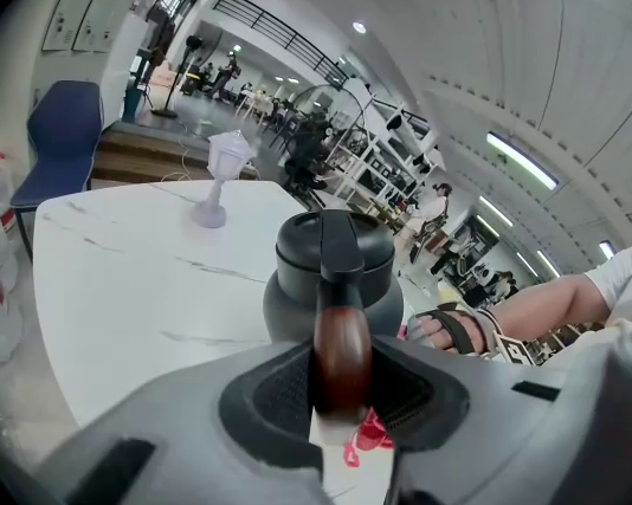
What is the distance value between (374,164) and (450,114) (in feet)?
6.431

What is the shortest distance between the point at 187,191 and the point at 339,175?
8.191 feet

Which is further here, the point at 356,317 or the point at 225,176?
the point at 225,176

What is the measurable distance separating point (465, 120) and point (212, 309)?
4.124 meters

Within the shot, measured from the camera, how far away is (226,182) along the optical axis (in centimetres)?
49.2

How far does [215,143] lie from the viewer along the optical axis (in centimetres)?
25.1

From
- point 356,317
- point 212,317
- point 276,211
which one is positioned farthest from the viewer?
point 276,211

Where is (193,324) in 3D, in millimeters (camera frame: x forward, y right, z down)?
(212, -166, 96)

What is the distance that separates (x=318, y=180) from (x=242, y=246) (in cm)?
230.6

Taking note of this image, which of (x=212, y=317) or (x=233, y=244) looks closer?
(x=212, y=317)

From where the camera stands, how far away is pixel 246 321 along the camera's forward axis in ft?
0.847

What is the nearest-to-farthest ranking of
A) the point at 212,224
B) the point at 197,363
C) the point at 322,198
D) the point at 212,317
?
the point at 197,363
the point at 212,317
the point at 212,224
the point at 322,198

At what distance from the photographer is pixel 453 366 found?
5.8cm

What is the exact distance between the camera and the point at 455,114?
7.064 feet

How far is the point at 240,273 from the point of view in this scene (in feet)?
1.034

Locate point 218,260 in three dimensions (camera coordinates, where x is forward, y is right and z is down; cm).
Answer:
(30.6, -17.5, 1.5)

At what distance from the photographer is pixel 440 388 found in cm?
5.6

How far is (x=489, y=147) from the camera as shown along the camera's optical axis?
7.112 feet

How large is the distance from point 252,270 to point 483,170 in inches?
210.51

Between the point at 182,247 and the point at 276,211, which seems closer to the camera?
the point at 182,247

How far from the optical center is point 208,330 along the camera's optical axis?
218mm

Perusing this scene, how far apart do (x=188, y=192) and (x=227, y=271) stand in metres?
0.242

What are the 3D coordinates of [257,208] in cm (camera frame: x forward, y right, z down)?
(49.1, -16.6, -12.2)
